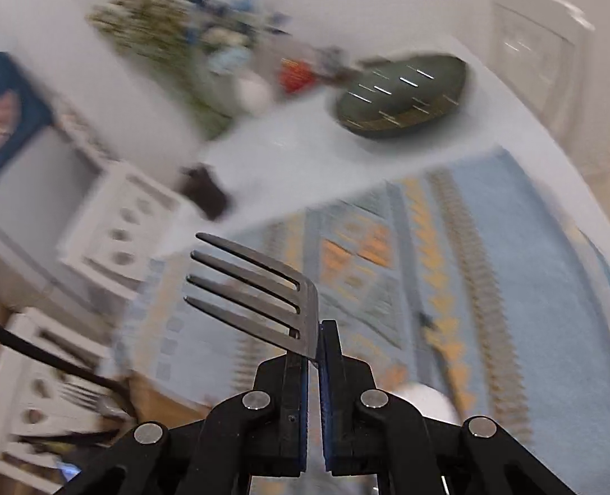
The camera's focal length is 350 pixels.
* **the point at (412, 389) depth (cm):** 28.9
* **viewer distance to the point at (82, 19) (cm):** 59.6
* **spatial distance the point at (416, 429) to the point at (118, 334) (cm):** 63.1
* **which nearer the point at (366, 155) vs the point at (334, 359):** point at (334, 359)
